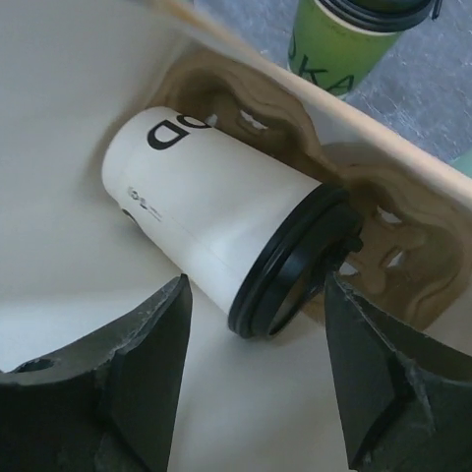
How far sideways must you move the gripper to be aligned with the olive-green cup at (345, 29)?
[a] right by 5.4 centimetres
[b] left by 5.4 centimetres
a
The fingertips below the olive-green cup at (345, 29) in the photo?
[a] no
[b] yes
b
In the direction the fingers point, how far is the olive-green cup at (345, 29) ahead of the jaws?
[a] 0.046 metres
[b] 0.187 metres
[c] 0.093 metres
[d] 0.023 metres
b
